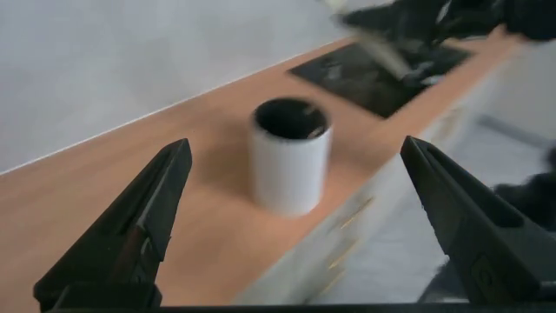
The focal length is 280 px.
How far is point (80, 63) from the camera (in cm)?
67.1
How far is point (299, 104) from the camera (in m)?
0.54
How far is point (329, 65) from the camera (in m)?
1.15
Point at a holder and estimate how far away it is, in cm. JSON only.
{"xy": [291, 165], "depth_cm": 49.2}
